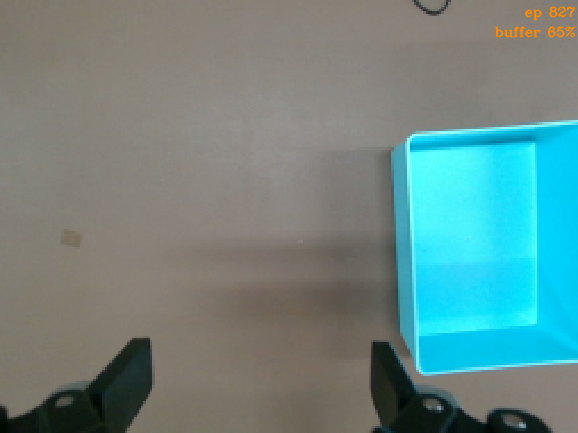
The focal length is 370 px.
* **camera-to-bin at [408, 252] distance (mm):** 499
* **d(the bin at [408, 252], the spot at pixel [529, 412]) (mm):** 376
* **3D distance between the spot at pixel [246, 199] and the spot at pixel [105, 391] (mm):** 463
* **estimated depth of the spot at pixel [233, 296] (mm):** 584
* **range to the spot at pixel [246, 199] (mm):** 570
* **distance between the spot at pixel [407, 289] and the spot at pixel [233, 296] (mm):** 262
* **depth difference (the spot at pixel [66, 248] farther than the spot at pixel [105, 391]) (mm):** 462
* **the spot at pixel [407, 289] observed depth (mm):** 515
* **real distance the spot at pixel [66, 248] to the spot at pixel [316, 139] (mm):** 423
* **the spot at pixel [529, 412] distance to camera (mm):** 608
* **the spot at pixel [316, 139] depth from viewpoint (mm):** 562
